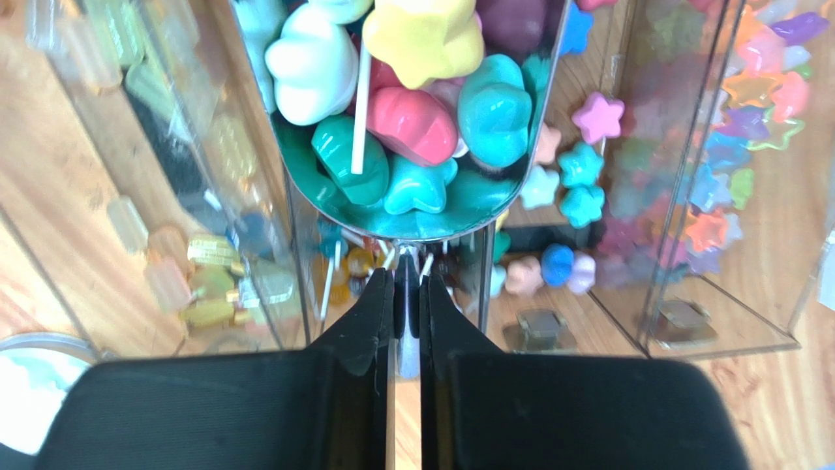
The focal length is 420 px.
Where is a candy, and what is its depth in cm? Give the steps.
Pixel: (411, 123)
Edge pixels: (370, 100), (456, 146)
Size in the image = √((456 − 370)² + (146 − 100)²) = 98 px
Physical size ≈ 2.4 cm
Distance from the camera = focal length × physical size ÷ size in the image = 420 × 2.4 ÷ 98 = 10.3 cm
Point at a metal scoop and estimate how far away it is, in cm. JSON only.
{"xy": [430, 222], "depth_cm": 11.5}
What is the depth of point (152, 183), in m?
0.211
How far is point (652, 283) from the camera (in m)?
0.225
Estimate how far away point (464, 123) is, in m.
0.104
